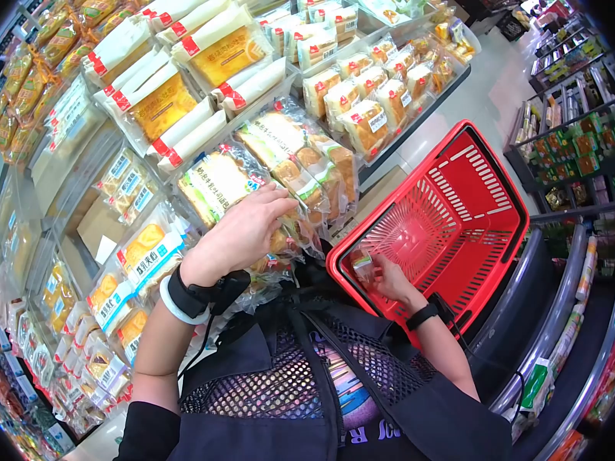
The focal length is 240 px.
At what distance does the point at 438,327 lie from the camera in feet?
1.14

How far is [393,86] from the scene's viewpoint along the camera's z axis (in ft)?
1.32

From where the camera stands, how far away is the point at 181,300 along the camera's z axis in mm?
210

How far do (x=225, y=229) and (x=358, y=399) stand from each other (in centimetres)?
21.5

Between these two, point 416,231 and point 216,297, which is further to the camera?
point 416,231

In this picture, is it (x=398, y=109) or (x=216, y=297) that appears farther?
(x=398, y=109)

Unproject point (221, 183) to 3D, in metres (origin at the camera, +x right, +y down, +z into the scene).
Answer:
(-0.134, -0.072, 0.345)

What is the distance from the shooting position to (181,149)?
304 mm

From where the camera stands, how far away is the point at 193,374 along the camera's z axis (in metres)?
0.23

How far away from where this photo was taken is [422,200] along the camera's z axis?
64.0 centimetres

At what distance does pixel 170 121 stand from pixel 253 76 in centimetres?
15.0

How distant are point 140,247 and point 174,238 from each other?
61 mm

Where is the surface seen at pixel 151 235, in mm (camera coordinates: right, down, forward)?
(-234, 9, 300)

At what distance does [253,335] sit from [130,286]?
0.24 metres

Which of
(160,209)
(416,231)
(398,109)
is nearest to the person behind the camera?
(160,209)

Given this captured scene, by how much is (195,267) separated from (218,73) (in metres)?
0.29

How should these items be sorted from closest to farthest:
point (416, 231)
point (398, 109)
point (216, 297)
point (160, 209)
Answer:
point (216, 297) → point (160, 209) → point (398, 109) → point (416, 231)

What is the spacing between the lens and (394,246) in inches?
24.63

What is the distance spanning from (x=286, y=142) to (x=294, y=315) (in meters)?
0.28

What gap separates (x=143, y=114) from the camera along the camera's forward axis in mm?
249

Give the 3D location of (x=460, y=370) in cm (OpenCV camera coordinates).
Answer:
(25.4, 23.0, 27.7)

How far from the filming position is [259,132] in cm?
37.6
